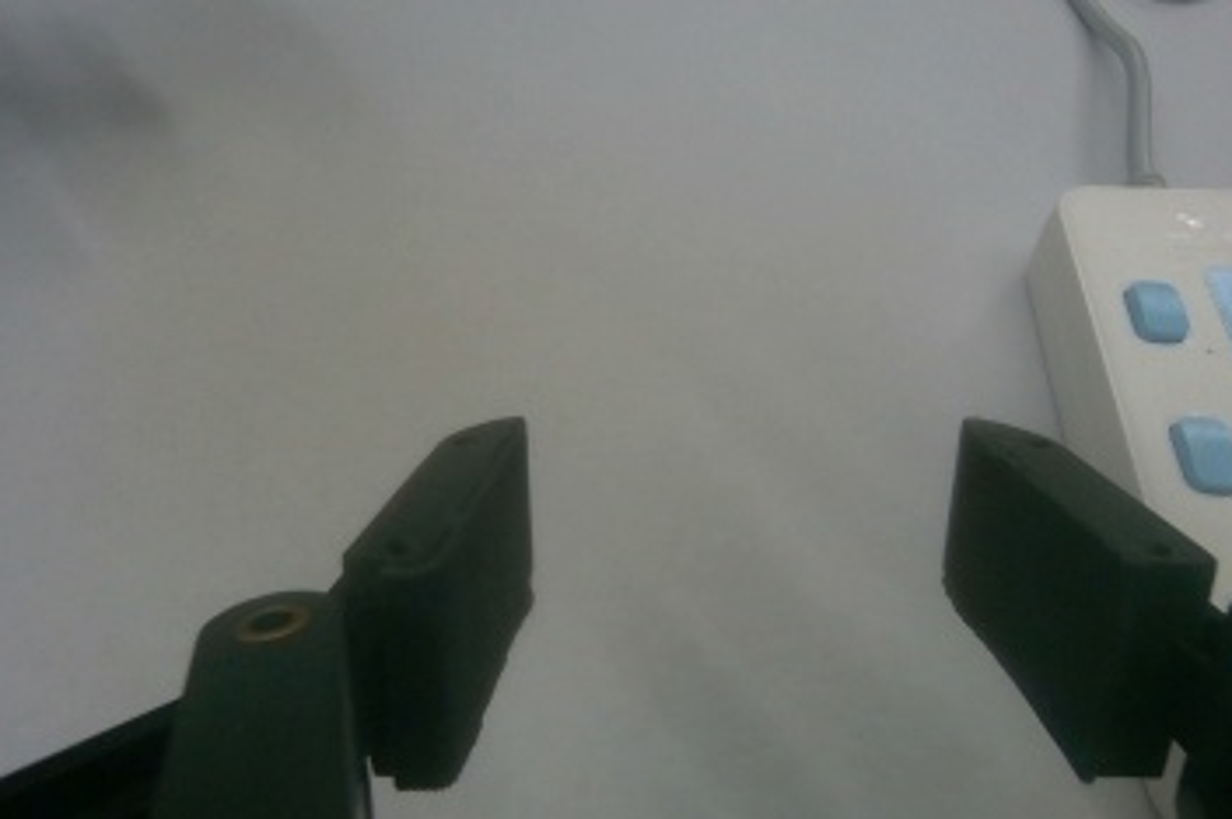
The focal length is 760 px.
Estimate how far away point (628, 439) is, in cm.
20.4
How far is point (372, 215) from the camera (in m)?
0.252
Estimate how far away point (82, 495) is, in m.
0.196
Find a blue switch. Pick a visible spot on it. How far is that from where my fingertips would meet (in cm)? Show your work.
Where the fingertips would meet: pixel (734, 464), depth ≈ 11.2 cm
Blue switch: pixel (1209, 453), depth ≈ 16.4 cm
Forward = object depth - fingertip depth = 16.4 - 11.2 = 5.2 cm
Right of the fingertips ≈ 10.8 cm
Down from the fingertips ≈ 0.1 cm
Straight-line distance = √(forward² + right² + down²) = √(5.2² + 10.8² + 0.1²) = 12.0 cm
